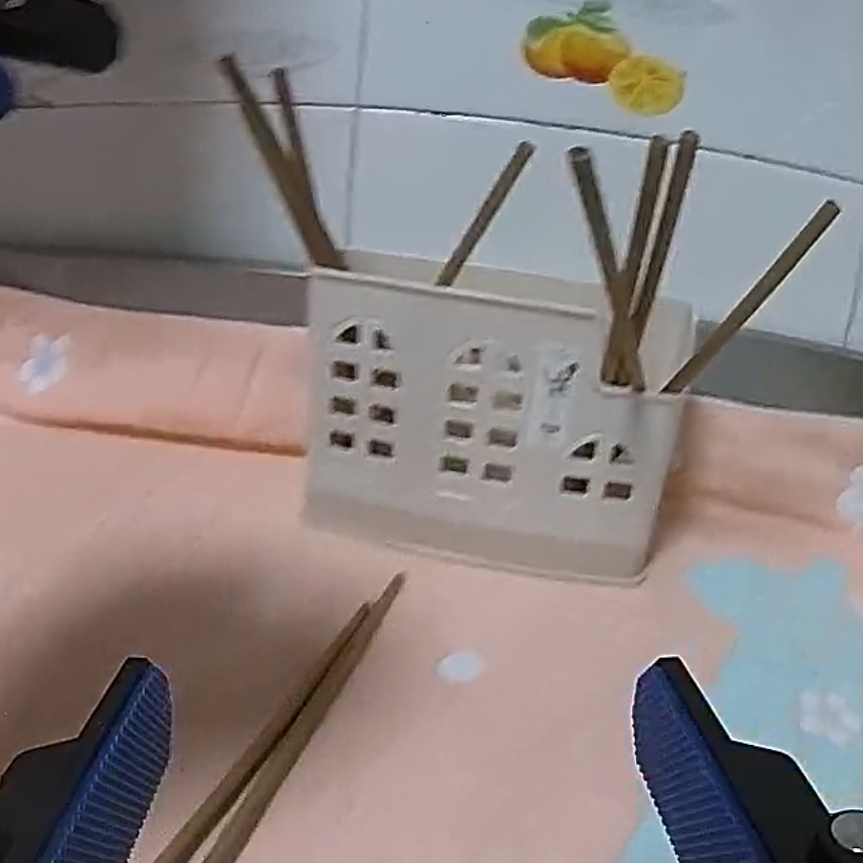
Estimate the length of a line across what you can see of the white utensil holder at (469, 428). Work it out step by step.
True size ≈ 19.0 cm
Opposite edges: (309, 388), (676, 446)
Apparent size = √((676 - 309)² + (446 - 388)²) = 372 px
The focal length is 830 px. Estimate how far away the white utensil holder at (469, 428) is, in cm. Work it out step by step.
Distance = focal length × true size / apparent size = 830 × 19.0 / 372 = 42.4 cm
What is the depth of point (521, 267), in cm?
50.8
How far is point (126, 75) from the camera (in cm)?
50.9
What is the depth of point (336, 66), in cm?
48.0
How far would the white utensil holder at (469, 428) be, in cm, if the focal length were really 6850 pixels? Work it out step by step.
Distance = focal length × true size / apparent size = 6850 × 19.0 / 372 = 349.9 cm
